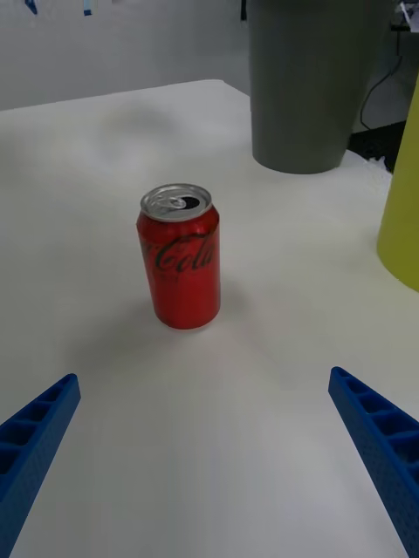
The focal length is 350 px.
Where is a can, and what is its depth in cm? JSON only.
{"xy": [180, 256], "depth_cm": 26.0}
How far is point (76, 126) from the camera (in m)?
0.749
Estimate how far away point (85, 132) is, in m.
0.725
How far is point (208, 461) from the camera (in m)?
0.237
